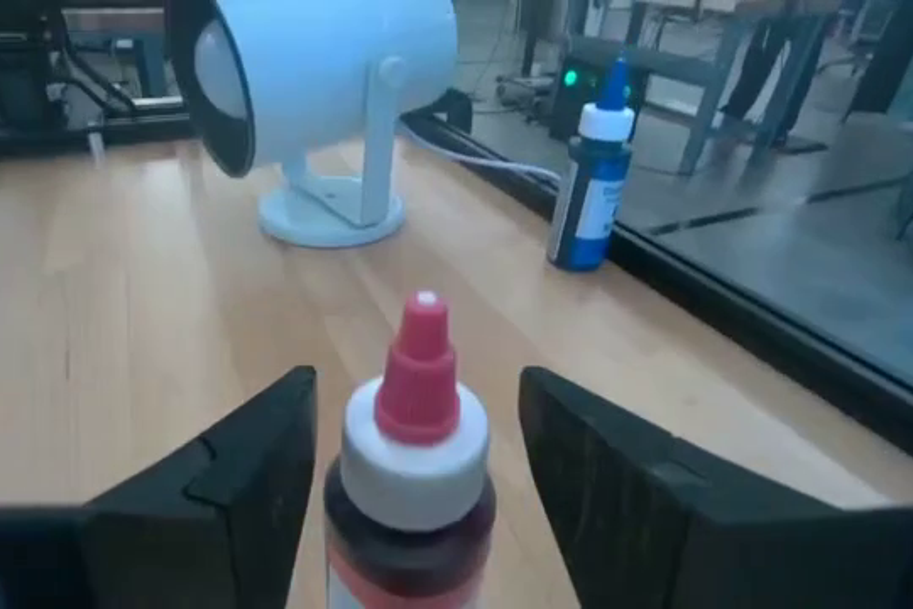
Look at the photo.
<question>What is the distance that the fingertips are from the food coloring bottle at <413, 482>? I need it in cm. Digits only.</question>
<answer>2.7</answer>
